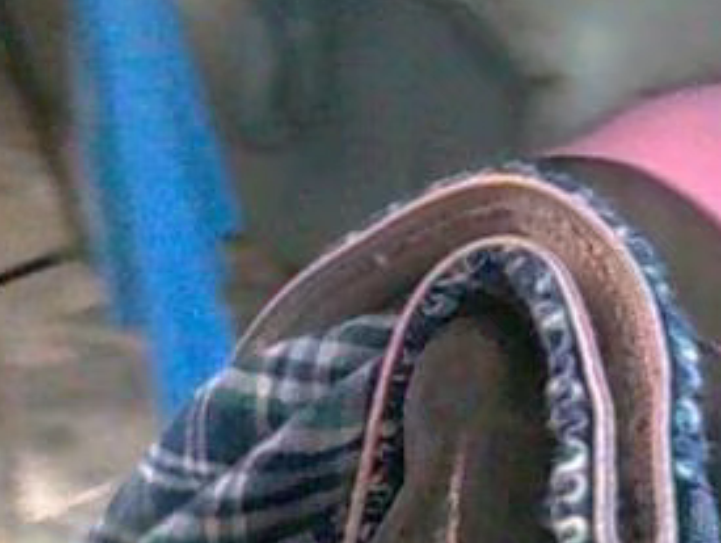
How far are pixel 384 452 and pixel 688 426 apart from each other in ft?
0.107

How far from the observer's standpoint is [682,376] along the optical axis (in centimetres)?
6.7

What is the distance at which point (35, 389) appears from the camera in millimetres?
1158

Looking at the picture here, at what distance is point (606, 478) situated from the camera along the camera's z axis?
61 millimetres

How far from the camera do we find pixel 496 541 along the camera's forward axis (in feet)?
0.198

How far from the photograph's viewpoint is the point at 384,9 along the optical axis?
0.950m

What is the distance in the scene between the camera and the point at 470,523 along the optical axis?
0.062 m

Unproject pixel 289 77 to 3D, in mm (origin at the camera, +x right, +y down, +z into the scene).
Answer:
(-66, -189, 1065)

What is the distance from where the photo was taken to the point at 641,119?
0.832 m

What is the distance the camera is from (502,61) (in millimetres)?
850

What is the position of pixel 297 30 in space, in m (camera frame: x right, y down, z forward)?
(-0.056, -0.227, 1.030)

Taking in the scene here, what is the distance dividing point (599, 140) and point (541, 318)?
0.764 metres

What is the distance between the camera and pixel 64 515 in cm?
103.3

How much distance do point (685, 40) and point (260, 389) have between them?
834 mm

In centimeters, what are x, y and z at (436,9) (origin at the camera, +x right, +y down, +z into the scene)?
(6.6, -22.0, 90.0)
